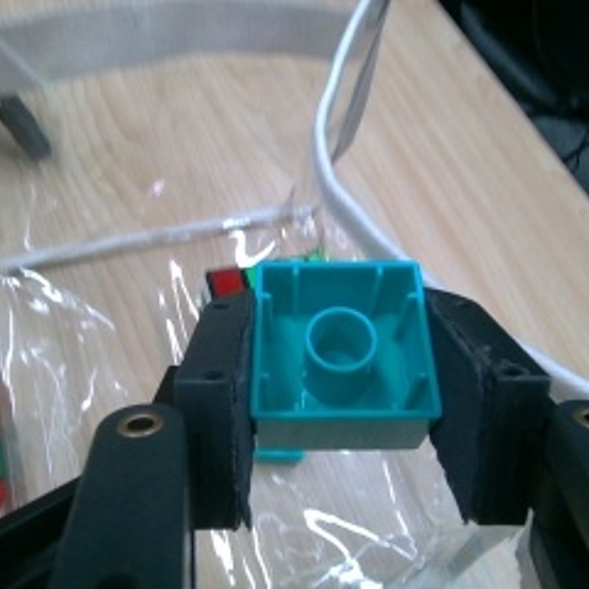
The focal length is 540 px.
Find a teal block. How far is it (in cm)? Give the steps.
Position in the image: (342, 398)
Endpoints: (346, 263), (346, 447)
Apparent span = 447 - 263 = 184 px
Real span: about 3.3 cm
Depth = focal length * real span / apparent span = 540 * 3.3 / 184 = 9.7 cm
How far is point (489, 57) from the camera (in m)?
1.614
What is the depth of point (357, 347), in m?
0.096
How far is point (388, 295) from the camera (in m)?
0.100
